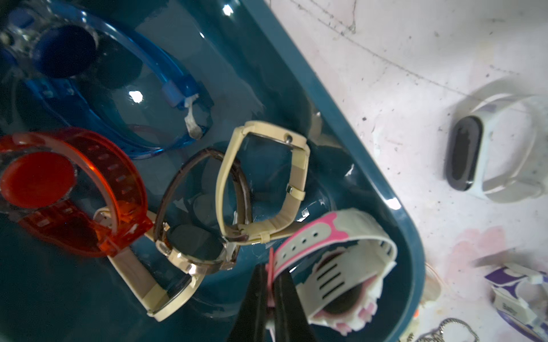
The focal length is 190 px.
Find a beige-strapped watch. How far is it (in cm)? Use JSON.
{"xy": [274, 228], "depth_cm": 11.2}
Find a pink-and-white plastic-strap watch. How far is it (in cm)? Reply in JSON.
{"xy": [360, 264], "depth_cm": 8.3}
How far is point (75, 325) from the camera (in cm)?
9.8
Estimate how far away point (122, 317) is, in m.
0.12
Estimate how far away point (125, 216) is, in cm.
9.6
